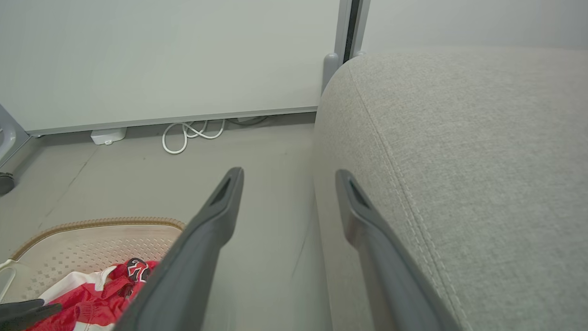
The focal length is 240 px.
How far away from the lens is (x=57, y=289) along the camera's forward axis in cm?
37.3

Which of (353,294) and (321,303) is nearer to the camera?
(353,294)

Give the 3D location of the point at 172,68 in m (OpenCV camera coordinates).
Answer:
(-0.313, -0.249, 0.588)

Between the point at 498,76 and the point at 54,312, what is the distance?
2.297 ft

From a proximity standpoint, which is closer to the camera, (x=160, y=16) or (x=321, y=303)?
(x=321, y=303)

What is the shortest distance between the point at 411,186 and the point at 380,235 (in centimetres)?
12.8

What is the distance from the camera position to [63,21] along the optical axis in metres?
0.48

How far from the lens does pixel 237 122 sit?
0.80m

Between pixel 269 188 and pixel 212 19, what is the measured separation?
16.57 inches

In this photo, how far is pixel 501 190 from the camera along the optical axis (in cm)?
15.6

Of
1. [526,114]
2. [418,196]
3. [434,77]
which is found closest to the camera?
[418,196]

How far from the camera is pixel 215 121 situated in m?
0.80

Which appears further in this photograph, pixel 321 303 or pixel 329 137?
pixel 321 303

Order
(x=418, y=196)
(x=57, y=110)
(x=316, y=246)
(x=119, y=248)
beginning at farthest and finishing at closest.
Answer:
(x=57, y=110) > (x=316, y=246) > (x=119, y=248) > (x=418, y=196)

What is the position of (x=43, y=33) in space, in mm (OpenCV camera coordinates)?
(-574, -303, 484)

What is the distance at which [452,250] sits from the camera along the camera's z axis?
0.472 ft

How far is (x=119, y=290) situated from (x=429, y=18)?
868 mm

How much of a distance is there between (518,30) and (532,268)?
0.79 m

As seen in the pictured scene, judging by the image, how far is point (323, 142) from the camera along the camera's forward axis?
0.35m

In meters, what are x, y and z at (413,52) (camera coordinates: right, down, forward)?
(0.175, -0.166, 0.336)

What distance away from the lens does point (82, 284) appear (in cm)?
39.0

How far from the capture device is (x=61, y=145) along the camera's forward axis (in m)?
0.72

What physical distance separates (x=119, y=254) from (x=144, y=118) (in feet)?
1.40
